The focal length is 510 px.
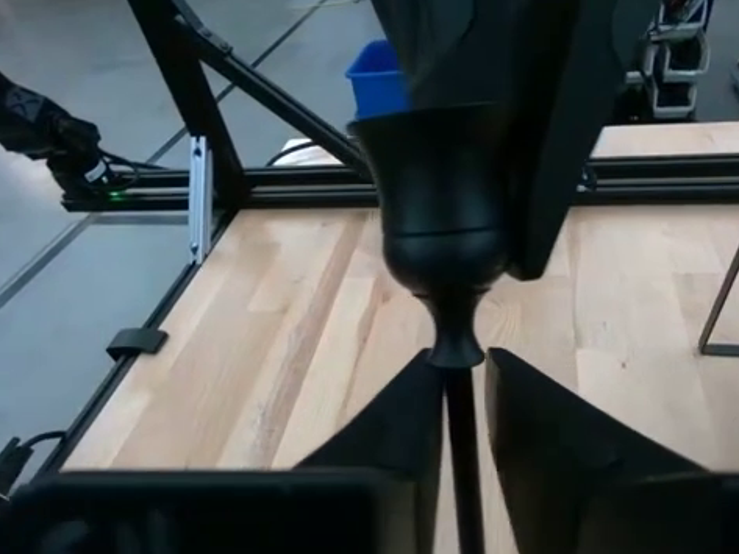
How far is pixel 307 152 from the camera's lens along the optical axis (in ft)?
2.496

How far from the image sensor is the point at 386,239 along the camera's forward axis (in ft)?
0.307

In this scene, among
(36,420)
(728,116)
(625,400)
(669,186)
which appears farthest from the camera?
(728,116)

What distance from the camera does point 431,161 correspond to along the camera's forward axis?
8.4 cm

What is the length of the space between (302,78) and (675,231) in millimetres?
2783

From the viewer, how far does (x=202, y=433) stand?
1.438 ft

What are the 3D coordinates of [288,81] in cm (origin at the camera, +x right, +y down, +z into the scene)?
(-46.4, -113.3, 297.2)

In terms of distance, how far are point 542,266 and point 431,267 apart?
0.021 metres

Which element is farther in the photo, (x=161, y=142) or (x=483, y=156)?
(x=161, y=142)

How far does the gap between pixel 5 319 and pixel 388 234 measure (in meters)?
2.111

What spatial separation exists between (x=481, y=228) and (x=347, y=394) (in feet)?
1.212

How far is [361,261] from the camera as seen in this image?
1.858 feet

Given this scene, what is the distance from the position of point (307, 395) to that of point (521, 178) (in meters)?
0.386

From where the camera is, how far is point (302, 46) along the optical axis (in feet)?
11.169

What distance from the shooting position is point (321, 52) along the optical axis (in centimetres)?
324.2

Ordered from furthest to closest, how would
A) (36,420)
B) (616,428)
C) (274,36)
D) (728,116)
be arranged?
(274,36), (728,116), (36,420), (616,428)

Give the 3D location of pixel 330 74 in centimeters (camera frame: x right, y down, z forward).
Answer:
(-22.0, -117.6, 294.6)

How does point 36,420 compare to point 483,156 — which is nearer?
point 483,156

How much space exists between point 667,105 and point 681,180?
1.724m

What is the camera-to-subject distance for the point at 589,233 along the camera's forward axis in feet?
1.726

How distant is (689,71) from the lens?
71.96 inches

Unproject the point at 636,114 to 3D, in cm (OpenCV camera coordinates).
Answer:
(110.5, -67.3, 199.5)

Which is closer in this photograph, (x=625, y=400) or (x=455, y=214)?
(x=455, y=214)
